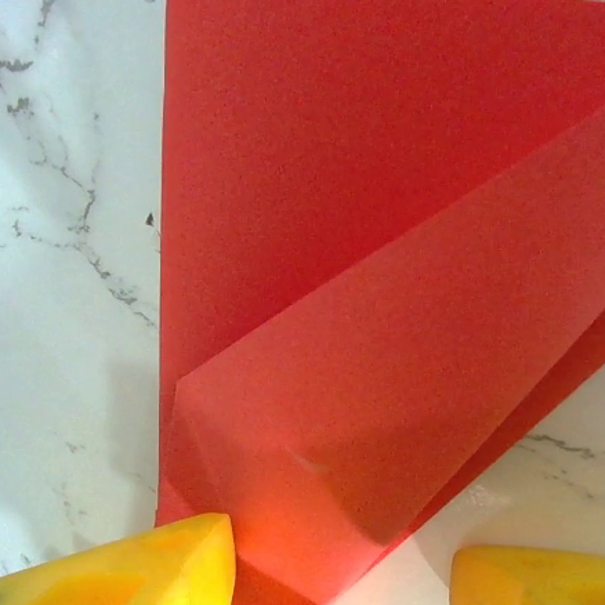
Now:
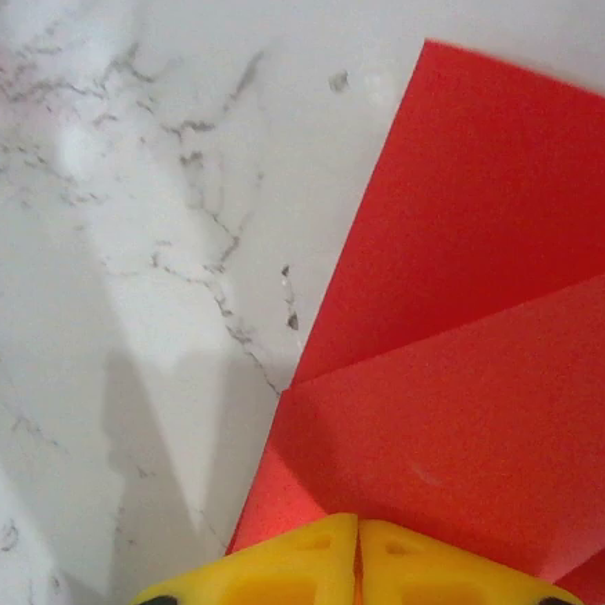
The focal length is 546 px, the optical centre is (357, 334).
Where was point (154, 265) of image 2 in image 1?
[17, 235]
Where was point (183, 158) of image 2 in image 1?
[9, 107]
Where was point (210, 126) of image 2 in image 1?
[27, 64]
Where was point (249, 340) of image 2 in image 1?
[134, 299]
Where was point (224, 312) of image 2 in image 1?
[102, 274]
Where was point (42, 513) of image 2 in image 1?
out of view
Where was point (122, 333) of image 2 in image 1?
[9, 312]
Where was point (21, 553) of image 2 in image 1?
out of view
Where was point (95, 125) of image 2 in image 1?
out of view
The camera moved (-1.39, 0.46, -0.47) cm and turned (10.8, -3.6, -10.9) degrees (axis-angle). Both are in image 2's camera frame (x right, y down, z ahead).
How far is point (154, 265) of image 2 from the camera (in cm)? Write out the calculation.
In image 1: (17, 235)
Lens distortion: small
With the camera's turn undone = (17, 235) rotated by (-10.8, 3.6, 10.9) degrees = (84, 285)
Disparity in x = 84 - 154 = -70 px
Pixels from centre = 84 - 357 = -273 px
Depth = (focal length * move right - pixels from centre * move ahead) / disparity = (546 * (-1.39) - (-273) * (-0.47)) / (-70) = (-758.94 - 128.31) / (-70) = -887.25 / (-70) = 12.7 cm
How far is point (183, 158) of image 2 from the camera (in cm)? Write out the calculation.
In image 1: (9, 107)
Lens distortion: small
With the camera's turn undone = (9, 107) rotated by (-10.8, 3.6, 10.9) degrees = (110, 174)
Disparity in x = 110 - 183 = -73 px
Pixels from centre = 110 - 357 = -247 px
Depth = (focal length * move right - pixels from centre * move ahead) / disparity = (546 * (-1.39) - (-247) * (-0.47)) / (-73) = (-758.94 - 116.09) / (-73) = -875.03 / (-73) = 12.0 cm
